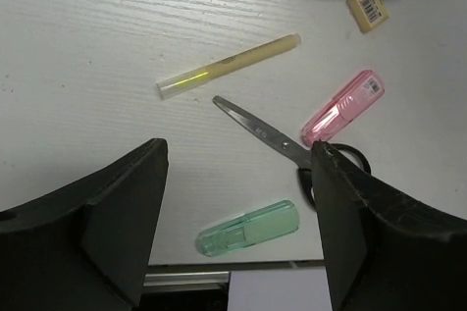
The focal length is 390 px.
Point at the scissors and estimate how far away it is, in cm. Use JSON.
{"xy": [257, 127], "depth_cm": 31.7}
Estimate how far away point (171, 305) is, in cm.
30.6
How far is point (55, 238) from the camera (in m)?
0.07
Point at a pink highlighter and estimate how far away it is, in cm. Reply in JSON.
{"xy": [364, 89], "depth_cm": 33.2}
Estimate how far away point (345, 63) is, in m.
0.34
